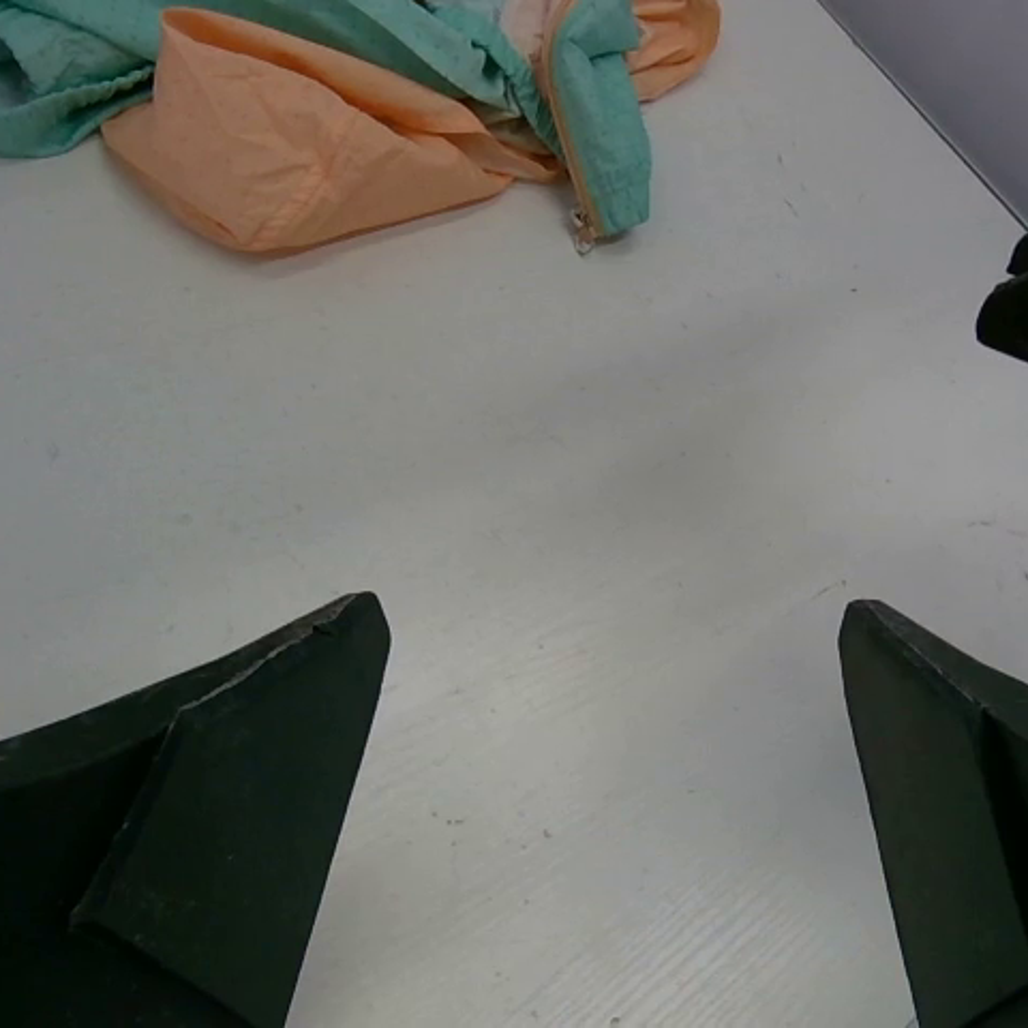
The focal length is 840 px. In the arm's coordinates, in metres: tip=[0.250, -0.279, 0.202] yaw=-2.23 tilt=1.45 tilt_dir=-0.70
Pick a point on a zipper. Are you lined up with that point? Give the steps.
Zipper: pixel (585, 223)
Spot straight below the gripper: (445, 829)
Gap right in the image: about 0.032 m
Gap up in the image: about 0.312 m
Image right, in the arm's axes = (cos(yaw), sin(yaw)) = (cos(-2.23), sin(-2.23)) = (-0.612, -0.790)
Image up, in the arm's axes = (-sin(yaw), cos(yaw)) = (0.790, -0.612)
Move = gap right * image right + gap up * image up = 0.032 * (-0.612, -0.790) + 0.312 * (0.790, -0.612) = (0.227, -0.216) m
New position = tip + move = (0.250, -0.279) + (0.227, -0.216) = (0.477, -0.495) m
Length of the move = sqrt(0.227^2 + (-0.216)^2) = 0.313 m
Lined up (within 0.02 m)? 0.313 >= 0.02, so no
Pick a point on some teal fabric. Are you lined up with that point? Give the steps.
Teal fabric: pixel (63, 65)
Spot straight below the gripper: (445, 829)
Gap right in the image: about -0.207 m
Gap up in the image: about 0.290 m
Image right, in the arm's axes = (cos(yaw), sin(yaw)) = (cos(-2.23), sin(-2.23)) = (-0.612, -0.790)
Image up, in the arm's axes = (-sin(yaw), cos(yaw)) = (0.790, -0.612)
Move = gap right * image right + gap up * image up = -0.207 * (-0.612, -0.790) + 0.290 * (0.790, -0.612) = (0.356, -0.014) m
New position = tip + move = (0.250, -0.279) + (0.356, -0.014) = (0.606, -0.293) m
Length of the move = sqrt(0.356^2 + (-0.014)^2) = 0.356 m
Lined up (within 0.02 m)? 0.356 >= 0.02, so no
